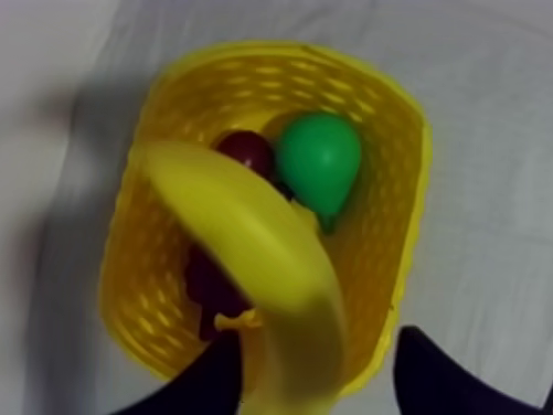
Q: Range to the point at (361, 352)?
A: Its depth is about 265 millimetres.
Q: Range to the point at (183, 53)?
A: Its depth is about 394 millimetres.
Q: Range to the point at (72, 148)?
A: Its depth is about 394 millimetres.
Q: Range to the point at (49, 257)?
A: Its depth is about 391 millimetres.
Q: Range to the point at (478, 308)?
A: Its depth is about 360 millimetres.
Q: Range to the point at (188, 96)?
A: Its depth is about 292 millimetres.
